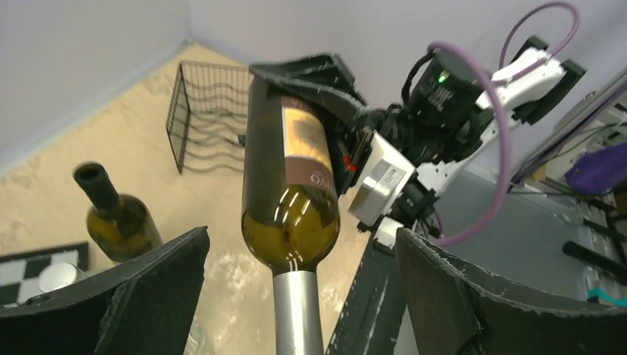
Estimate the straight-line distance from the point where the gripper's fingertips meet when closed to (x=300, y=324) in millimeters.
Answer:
64

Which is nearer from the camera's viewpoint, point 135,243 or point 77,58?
point 135,243

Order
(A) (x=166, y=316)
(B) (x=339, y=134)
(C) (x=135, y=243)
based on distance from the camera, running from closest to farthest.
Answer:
(A) (x=166, y=316) < (B) (x=339, y=134) < (C) (x=135, y=243)

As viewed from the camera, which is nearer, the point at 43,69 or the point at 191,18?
the point at 43,69

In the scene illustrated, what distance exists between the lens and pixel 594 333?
0.046 metres

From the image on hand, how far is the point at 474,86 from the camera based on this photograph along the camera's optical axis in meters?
0.279

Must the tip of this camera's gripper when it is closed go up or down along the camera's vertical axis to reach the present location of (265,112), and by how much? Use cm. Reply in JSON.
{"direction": "up", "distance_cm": 8.2}

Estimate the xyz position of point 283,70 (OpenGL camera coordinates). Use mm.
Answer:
(-32, 101, -291)

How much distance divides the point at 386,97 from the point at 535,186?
48.9 centimetres

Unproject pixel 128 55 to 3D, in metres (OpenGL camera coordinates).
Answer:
(-0.481, 0.316, -0.795)

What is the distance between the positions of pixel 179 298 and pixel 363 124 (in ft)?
0.659

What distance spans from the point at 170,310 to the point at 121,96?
0.852 meters

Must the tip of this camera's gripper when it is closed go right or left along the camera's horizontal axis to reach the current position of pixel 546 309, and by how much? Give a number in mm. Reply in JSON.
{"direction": "right", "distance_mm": 48}

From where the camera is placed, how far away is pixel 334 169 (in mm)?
305

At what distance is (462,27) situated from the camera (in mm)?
680

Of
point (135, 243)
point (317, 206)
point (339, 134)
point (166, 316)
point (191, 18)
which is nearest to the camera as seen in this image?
point (166, 316)

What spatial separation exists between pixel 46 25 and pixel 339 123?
26.09 inches

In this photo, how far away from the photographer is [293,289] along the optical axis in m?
0.189

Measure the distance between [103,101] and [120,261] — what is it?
0.503 meters

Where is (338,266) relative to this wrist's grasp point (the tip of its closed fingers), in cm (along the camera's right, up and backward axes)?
(4.8, -15.2, -50.3)

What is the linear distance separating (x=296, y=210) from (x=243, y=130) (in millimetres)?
641

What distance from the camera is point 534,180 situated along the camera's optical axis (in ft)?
2.920

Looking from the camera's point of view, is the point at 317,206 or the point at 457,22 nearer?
the point at 317,206

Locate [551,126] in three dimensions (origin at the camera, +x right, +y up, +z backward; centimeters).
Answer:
(54.0, 12.4, -72.9)

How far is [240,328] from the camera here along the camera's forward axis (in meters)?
0.548

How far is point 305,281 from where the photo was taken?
19.4 centimetres

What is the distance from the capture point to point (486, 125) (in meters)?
0.371
